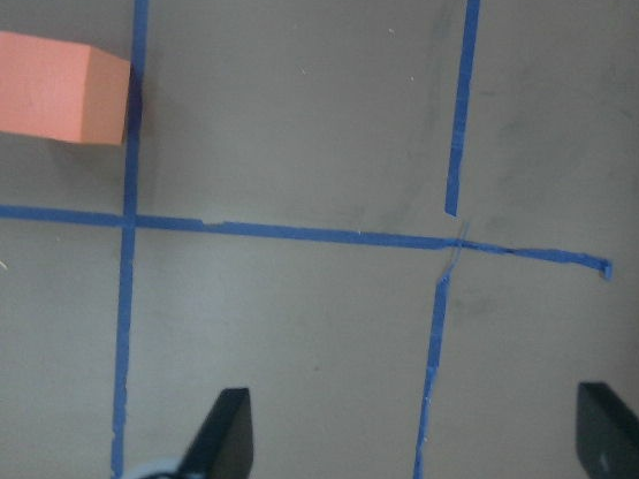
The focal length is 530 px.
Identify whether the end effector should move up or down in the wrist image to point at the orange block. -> up
